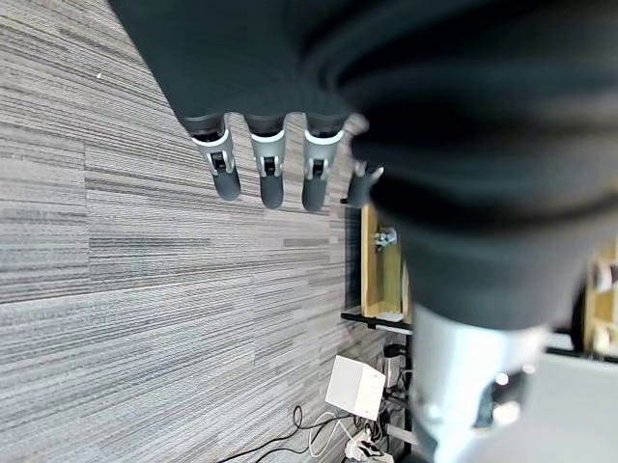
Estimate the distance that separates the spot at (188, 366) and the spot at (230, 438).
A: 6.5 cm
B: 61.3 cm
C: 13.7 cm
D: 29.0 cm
D
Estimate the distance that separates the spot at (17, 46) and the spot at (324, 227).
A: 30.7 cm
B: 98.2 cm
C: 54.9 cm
B
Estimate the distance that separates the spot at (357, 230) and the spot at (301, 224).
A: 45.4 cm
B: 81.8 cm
A
